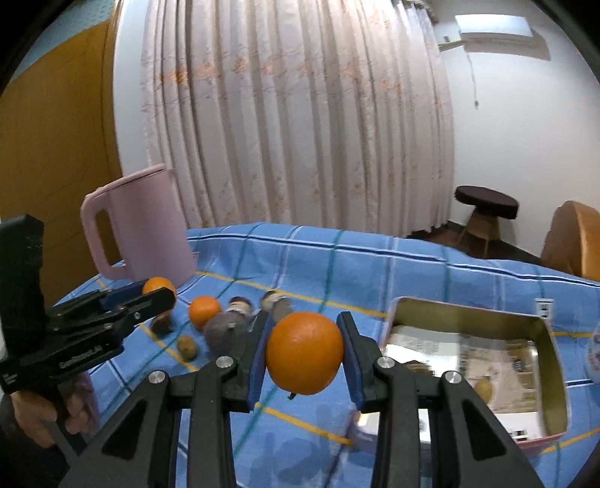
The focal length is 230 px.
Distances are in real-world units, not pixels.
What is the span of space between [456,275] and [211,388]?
278 millimetres

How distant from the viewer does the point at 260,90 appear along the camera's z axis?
2.834ft

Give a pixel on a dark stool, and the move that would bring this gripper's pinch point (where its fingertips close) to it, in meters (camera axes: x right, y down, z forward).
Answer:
[486,204], offset (1.394, -0.444, 1.174)

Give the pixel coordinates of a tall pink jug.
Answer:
(144, 233)

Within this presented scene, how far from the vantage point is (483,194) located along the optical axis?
1.407m

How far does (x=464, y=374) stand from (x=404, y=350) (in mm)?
73

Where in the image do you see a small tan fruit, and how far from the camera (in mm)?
(186,348), 224 mm

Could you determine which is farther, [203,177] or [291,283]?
[203,177]

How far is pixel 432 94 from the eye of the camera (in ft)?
4.552

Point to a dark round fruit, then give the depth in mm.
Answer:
(221, 335), 215 mm

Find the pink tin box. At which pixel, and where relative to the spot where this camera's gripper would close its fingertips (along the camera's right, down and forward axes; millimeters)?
[468,360], offset (175, 72, 50)

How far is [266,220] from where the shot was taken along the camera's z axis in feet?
3.567

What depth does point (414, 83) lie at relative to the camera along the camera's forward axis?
128.1 centimetres

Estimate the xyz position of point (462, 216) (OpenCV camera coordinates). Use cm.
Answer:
(169.7, -44.6, 198.6)

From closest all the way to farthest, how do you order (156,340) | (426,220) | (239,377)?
(239,377) < (156,340) < (426,220)

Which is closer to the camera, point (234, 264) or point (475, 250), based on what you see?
point (234, 264)

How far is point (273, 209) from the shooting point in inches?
44.99

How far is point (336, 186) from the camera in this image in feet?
4.209

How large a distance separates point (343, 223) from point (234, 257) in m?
1.107

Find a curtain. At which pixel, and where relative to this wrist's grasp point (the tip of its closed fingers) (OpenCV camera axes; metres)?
[300,131], offset (-0.013, -0.683, 0.921)

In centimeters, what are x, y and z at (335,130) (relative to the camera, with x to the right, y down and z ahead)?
(18.7, -72.0, 114.1)

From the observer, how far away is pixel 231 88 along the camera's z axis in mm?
793

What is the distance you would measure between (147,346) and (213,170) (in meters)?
0.848
